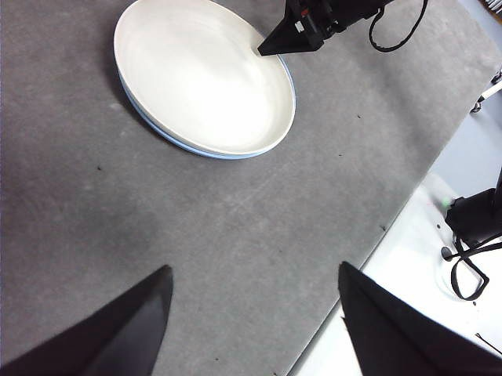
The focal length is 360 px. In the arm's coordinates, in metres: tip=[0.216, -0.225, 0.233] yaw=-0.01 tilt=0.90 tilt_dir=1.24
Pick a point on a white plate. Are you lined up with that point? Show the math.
White plate: at (194, 72)
Going straight down, the gripper lands at: (164, 334)
Offset right in the picture ≈ -0.004 m
Offset up in the picture ≈ 0.271 m
Picture right, in the arm's axes = (cos(yaw), sin(yaw)) = (cos(-0.01), sin(-0.01)) = (1.000, -0.010)
Picture up, in the arm's axes = (-sin(yaw), cos(yaw)) = (0.010, 1.000)
Move = offset right × picture right + offset up × picture up = -0.004 × (1.000, -0.010) + 0.271 × (0.010, 1.000) = (-0.001, 0.271) m
Target = tip + move = (0.216, -0.225) + (-0.001, 0.271) = (0.215, 0.046) m
Length of the move = √((-0.001)² + 0.271²) = 0.271 m
Lined up (within 0.02 m)? 0.271 ≥ 0.02, so no
